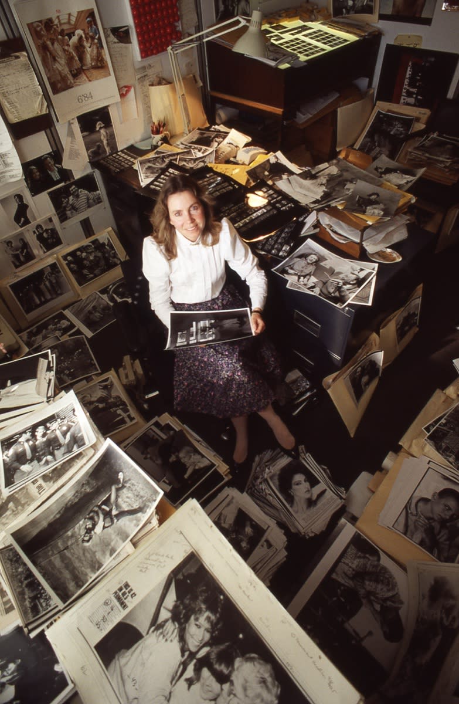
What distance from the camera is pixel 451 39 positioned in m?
2.51

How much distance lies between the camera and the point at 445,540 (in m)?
1.29

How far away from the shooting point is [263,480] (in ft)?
6.27

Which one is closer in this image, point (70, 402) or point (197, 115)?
point (70, 402)

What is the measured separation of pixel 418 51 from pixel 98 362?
278 centimetres

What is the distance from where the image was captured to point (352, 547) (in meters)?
1.41

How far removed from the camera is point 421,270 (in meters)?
2.10

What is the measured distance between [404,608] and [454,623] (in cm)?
20

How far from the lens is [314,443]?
2053 millimetres

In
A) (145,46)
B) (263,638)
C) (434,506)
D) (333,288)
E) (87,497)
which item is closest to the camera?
(263,638)

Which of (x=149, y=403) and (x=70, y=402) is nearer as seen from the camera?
(x=70, y=402)

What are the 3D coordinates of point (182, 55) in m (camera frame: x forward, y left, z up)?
(2.36, 0.26, 1.67)

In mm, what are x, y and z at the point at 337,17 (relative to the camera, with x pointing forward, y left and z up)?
(2695, -698, 2149)

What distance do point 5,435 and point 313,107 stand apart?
260 cm

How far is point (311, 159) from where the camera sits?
9.52 ft

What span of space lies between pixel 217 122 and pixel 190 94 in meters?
0.36

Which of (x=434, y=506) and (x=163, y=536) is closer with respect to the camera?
(x=163, y=536)

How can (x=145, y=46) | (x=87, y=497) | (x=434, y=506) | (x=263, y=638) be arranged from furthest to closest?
(x=145, y=46), (x=434, y=506), (x=87, y=497), (x=263, y=638)

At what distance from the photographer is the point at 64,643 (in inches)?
30.9

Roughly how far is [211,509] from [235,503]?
108 mm

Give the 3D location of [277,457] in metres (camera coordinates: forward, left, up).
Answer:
(1.98, -0.23, -0.50)

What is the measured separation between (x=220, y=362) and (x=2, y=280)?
1.41m

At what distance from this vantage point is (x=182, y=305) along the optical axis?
1890 mm
